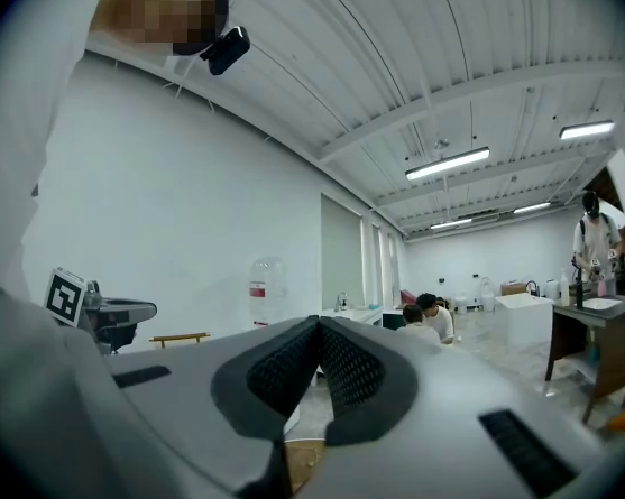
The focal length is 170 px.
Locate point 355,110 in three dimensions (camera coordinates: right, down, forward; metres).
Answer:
(0.483, -1.601, 1.556)

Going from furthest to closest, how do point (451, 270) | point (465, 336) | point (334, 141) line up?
1. point (451, 270)
2. point (465, 336)
3. point (334, 141)

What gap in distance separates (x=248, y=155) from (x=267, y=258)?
3.865 ft

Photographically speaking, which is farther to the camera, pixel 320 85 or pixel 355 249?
pixel 355 249

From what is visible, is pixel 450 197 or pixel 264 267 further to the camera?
pixel 450 197

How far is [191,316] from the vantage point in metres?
1.052

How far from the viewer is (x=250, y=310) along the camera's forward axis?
1167 mm

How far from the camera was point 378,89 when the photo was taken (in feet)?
4.090

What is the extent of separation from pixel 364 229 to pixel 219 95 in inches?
137.43

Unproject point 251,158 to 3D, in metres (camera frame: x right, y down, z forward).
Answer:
(-0.664, -0.971, 1.630)

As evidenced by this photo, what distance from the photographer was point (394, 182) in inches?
117.12

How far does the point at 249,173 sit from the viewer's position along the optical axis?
1.591 meters

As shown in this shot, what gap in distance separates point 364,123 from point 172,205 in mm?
2208

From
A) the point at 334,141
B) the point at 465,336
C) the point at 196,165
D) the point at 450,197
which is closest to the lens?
the point at 196,165

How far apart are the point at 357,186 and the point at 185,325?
10.693 ft

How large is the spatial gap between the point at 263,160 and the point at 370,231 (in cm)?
282.4

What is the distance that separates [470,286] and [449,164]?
429.8cm

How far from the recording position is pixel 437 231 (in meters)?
4.481

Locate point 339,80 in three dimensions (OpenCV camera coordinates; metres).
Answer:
(0.252, -1.669, 1.202)

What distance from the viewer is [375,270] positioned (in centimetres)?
361.3

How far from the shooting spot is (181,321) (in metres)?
0.993

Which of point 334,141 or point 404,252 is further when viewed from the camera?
point 404,252

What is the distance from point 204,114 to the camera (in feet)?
4.063
